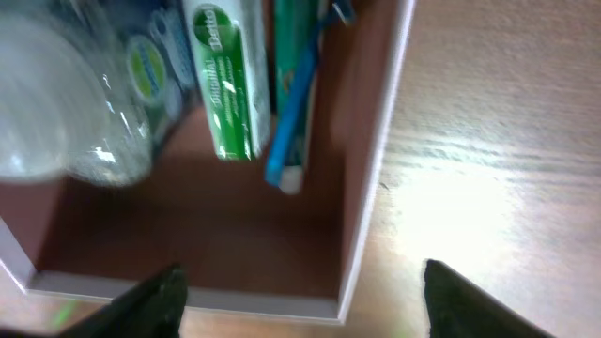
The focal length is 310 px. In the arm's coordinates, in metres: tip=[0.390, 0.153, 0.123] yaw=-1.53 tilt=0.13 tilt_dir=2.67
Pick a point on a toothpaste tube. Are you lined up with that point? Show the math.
Toothpaste tube: at (223, 22)
Going straight down, the gripper lands at: (310, 131)
Offset right in the image ≈ -0.035 m
Offset up in the image ≈ 0.066 m
Image right, in the arm's axes = (cos(yaw), sin(yaw)) = (cos(-1.53), sin(-1.53)) = (0.041, -0.999)
Image up, in the arm's axes = (-sin(yaw), cos(yaw)) = (0.999, 0.041)
Move = offset right × image right + offset up × image up = -0.035 × (0.041, -0.999) + 0.066 × (0.999, 0.041) = (0.064, 0.038) m
Target = tip + move = (0.390, 0.153) + (0.064, 0.038) = (0.454, 0.191) m
Distance to move = √(0.064² + 0.038²) = 0.074 m
Lined up (within 0.02 m)? 0.074 ≥ 0.02, so no
